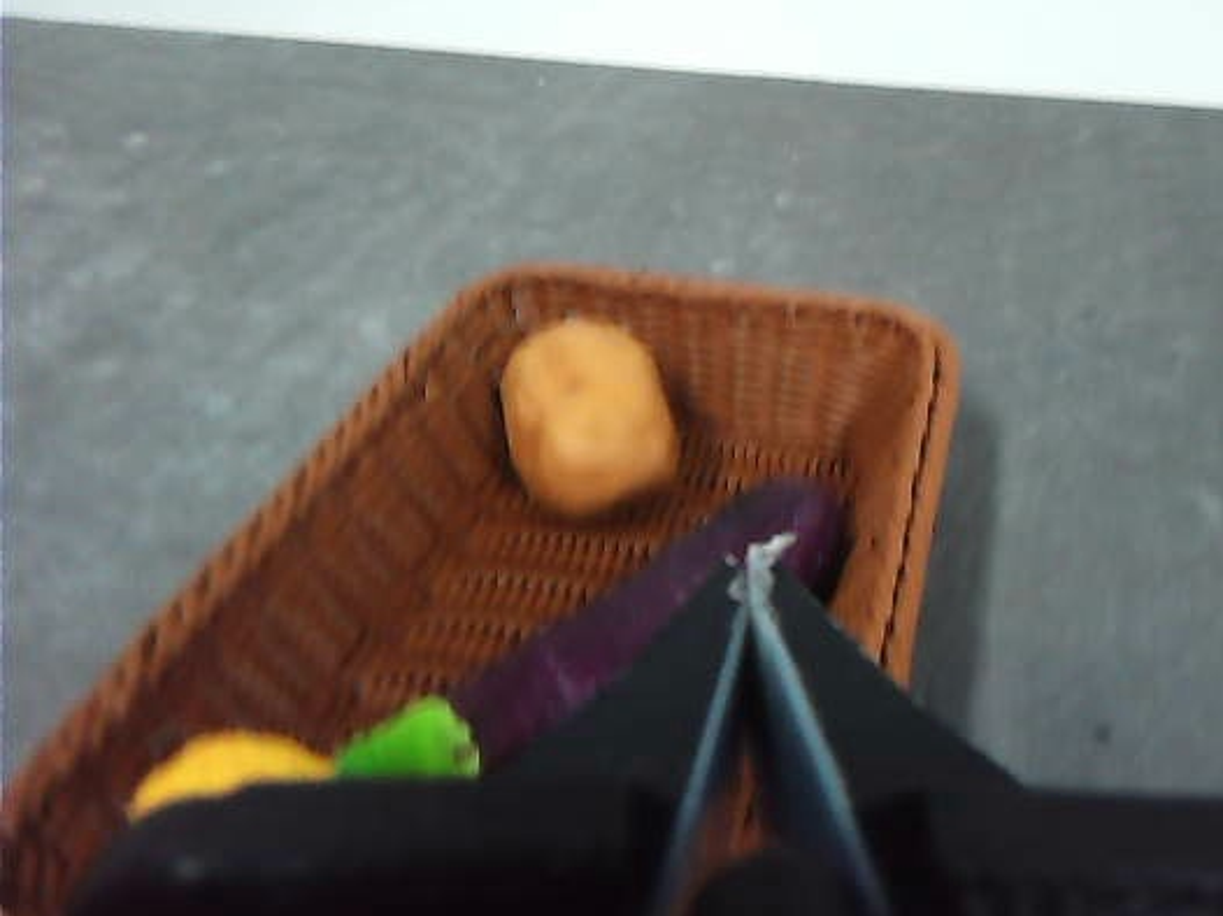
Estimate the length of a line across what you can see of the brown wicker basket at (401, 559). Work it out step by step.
True size ≈ 25.0 cm
Opposite edges: (129, 647), (953, 401)
Size in the image = sqrt((953 - 129)^2 + (647 - 401)^2) = 860 px
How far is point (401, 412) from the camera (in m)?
0.357
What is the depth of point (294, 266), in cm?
54.0
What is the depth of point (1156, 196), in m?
0.604
